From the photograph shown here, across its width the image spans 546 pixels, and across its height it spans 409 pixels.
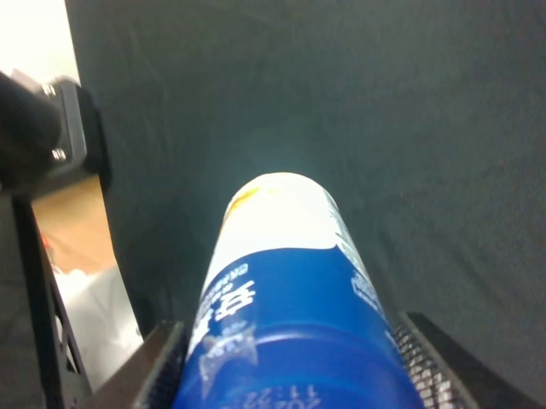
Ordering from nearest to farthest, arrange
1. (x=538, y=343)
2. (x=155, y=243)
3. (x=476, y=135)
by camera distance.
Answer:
1. (x=538, y=343)
2. (x=476, y=135)
3. (x=155, y=243)

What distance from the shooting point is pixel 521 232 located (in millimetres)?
379

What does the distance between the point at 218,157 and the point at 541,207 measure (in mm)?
269

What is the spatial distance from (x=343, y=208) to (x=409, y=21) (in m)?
0.171

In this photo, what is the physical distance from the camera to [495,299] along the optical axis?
373 millimetres

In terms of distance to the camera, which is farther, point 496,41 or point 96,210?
point 96,210

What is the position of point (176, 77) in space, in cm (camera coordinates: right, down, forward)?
(-9.5, -13.1, 51.5)

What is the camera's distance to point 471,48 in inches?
16.67

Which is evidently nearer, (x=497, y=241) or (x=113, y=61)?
(x=497, y=241)

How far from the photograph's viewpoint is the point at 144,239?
0.483 meters

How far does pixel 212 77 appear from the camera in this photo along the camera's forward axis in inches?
19.72

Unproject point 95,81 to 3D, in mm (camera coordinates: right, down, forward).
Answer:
(-179, -130, 531)

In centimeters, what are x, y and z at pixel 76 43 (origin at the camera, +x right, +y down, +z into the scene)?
(-20.3, -17.1, 54.1)

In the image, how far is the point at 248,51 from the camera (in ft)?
1.619

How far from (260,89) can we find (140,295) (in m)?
0.219

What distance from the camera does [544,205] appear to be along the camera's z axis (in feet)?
1.241

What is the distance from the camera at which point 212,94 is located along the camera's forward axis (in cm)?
49.7

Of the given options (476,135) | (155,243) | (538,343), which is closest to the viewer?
(538,343)

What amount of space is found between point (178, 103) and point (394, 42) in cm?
21.0

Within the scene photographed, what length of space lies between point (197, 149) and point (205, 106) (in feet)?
0.143

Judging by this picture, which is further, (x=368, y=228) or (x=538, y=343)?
(x=368, y=228)

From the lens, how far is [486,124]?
40.6cm
